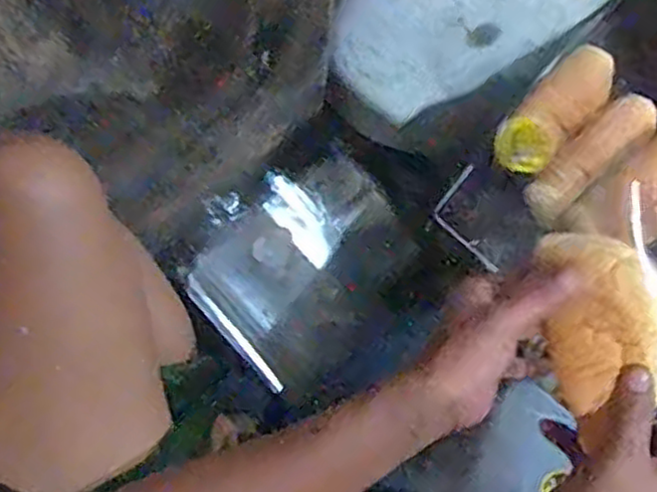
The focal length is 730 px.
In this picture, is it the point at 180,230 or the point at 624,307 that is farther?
the point at 180,230

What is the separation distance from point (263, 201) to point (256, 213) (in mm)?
16

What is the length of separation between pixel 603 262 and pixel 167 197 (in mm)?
457

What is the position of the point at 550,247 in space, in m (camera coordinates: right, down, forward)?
(0.143, 0.002, 0.473)

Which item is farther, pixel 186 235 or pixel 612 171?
pixel 186 235

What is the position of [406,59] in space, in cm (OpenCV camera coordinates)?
(8.1, -19.6, 77.0)

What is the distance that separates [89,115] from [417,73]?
1.233ft

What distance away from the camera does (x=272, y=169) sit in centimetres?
82.0

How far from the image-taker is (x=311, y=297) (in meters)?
0.872

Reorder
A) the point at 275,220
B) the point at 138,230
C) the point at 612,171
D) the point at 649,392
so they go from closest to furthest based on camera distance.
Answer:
1. the point at 649,392
2. the point at 612,171
3. the point at 138,230
4. the point at 275,220

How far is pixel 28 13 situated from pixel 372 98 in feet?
1.455

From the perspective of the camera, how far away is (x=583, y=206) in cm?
65.6

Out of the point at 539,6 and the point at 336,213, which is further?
the point at 336,213

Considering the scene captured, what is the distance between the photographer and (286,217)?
0.842 meters

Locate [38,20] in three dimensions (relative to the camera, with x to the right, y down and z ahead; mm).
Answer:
(-175, -136, 434)

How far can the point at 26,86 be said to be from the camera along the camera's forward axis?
0.465 m

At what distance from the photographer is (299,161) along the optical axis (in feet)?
2.713

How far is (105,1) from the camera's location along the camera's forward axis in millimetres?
462

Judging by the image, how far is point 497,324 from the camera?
0.461 metres

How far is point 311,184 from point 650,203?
36.2 centimetres

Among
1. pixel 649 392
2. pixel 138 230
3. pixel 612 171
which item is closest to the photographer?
pixel 649 392

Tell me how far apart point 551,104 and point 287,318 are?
38.4cm

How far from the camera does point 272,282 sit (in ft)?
2.814
